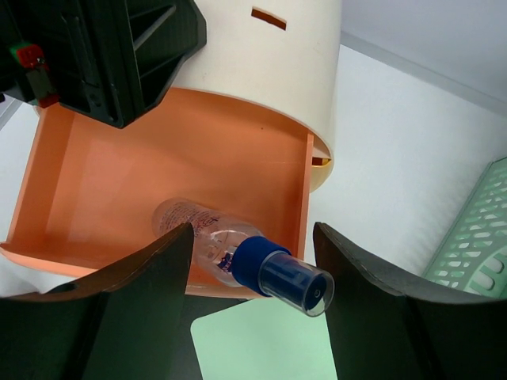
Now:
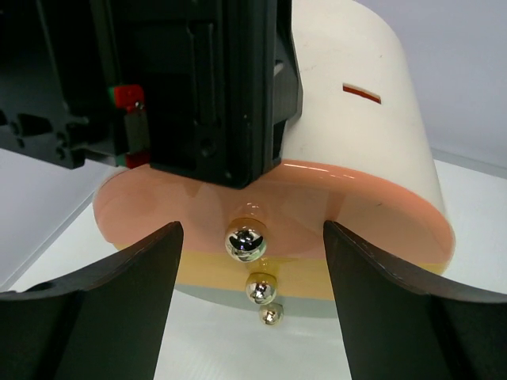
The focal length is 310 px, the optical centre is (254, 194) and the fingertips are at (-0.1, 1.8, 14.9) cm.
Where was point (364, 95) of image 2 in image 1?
[271, 20]
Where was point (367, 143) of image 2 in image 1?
[260, 73]
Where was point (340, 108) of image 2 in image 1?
[244, 35]
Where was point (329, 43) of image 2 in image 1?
out of view
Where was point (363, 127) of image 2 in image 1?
[259, 56]
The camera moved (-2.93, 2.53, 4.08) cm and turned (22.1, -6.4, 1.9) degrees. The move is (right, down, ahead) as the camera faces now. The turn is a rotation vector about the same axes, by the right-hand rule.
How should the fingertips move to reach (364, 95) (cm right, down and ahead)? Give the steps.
In image 1: (271, 20)
Lens distortion: small
Without the rotation = (271, 20) rotated by (-22.1, 6.4, -1.9) degrees = (299, 153)
Shift in x = 299 - 364 = -65 px
Pixels from centre = 299 - 254 = 45 px
Depth = (focal length · move right - pixels from centre · move ahead) / shift = (310 · (-2.93) - 45 · 4.08) / (-65) = (-908.3 - 183.6) / (-65) = -1091.9 / (-65) = 16.8 cm
Right of the camera = (x - centre x) · depth / focal length = (364 - 254) · 16.8 / 310 = 6.0 cm
Down from the camera = (y - centre y) · depth / focal length = (95 - 194) · 16.8 / 310 = -5.4 cm
From the fingertips = (right, down, depth) - fingertips = (6.0, -5.4, 16.8) - (-0.1, 1.8, 14.9) = (6.1, -7.2, 1.9) cm
Between the fingers? no
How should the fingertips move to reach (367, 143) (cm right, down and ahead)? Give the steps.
In image 1: (260, 73)
Lens distortion: small
Without the rotation = (260, 73) rotated by (-22.1, 6.4, -1.9) degrees = (292, 197)
Shift in x = 292 - 367 = -75 px
Pixels from centre = 292 - 254 = 38 px
Depth = (focal length · move right - pixels from centre · move ahead) / shift = (310 · (-2.93) - 38 · 4.08) / (-75) = (-908.3 - 155.04) / (-75) = -1063.34 / (-75) = 14.2 cm
Right of the camera = (x - centre x) · depth / focal length = (367 - 254) · 14.2 / 310 = 5.2 cm
Down from the camera = (y - centre y) · depth / focal length = (143 - 194) · 14.2 / 310 = -2.3 cm
From the fingertips = (right, down, depth) - fingertips = (5.2, -2.3, 14.2) - (-0.1, 1.8, 14.9) = (5.3, -4.1, -0.7) cm
Between the fingers? no
